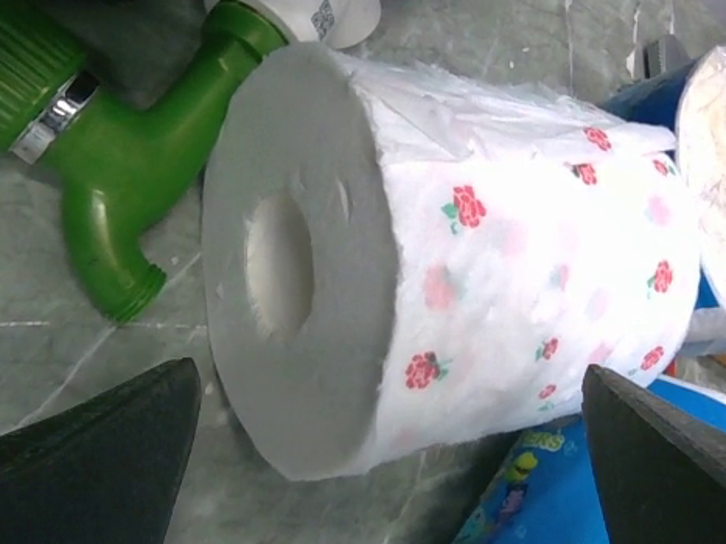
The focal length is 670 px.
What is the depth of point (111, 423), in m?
0.11
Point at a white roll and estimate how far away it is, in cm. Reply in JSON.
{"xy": [451, 252], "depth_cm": 14.2}
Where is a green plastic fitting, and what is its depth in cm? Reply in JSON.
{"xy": [2, 81], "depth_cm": 15.9}
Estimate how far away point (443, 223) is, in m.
0.14
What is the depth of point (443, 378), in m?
0.15
